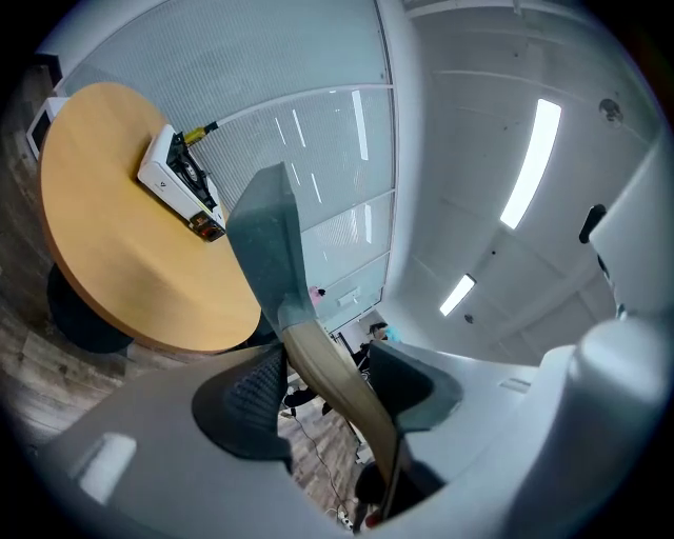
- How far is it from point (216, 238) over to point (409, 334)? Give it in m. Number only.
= 4.201
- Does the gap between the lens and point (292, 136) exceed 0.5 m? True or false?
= true
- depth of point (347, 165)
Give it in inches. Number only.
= 49.8
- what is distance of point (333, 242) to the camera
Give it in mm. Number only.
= 1782
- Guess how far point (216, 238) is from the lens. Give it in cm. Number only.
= 45.6
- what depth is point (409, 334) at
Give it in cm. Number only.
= 356.8
